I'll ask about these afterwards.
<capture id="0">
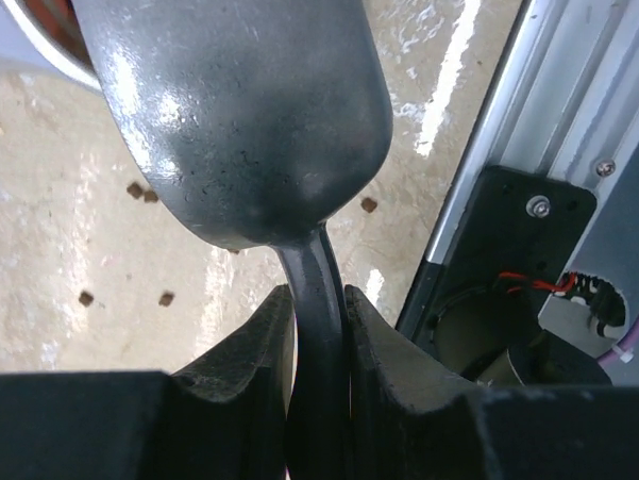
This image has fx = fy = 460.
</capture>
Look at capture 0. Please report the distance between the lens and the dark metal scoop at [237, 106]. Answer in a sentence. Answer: The camera is 0.087 m from the dark metal scoop at [237, 106].
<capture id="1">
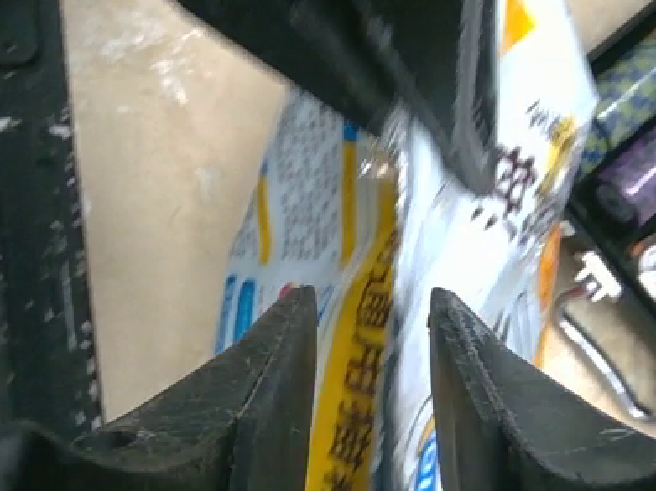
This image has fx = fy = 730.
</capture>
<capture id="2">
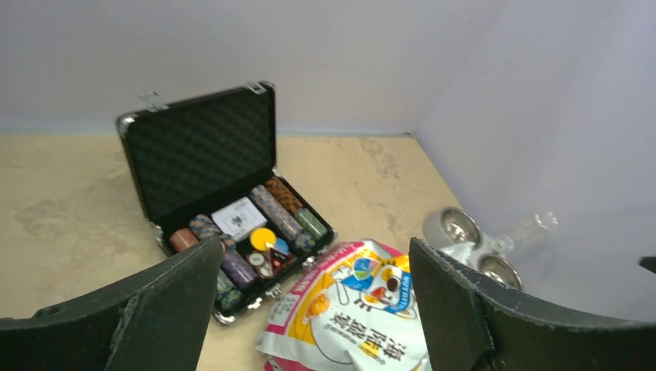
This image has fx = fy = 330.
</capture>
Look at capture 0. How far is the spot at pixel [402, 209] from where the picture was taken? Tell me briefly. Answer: 0.274 m.
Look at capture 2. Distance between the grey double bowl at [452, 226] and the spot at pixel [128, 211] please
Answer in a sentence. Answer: The distance is about 0.771 m.
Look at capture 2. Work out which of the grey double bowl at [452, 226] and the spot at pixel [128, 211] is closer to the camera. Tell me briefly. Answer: Should be the spot at pixel [128, 211].
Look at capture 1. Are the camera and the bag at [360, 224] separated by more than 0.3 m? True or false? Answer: False.
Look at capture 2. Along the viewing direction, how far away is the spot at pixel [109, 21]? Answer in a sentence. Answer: It's about 0.584 m away.
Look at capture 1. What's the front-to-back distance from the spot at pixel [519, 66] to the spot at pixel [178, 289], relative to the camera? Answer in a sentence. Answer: The spot at pixel [178, 289] is 0.224 m farther back.
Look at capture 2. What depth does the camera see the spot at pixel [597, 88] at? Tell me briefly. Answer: Estimated at 0.731 m.
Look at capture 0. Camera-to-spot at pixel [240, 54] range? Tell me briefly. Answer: Close to 0.085 m.
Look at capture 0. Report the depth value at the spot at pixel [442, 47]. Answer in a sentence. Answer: The depth is 0.236 m.
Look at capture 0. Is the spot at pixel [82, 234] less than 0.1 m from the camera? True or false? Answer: False.
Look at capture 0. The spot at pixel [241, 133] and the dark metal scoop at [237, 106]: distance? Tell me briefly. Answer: About 0.005 m, straight-line.
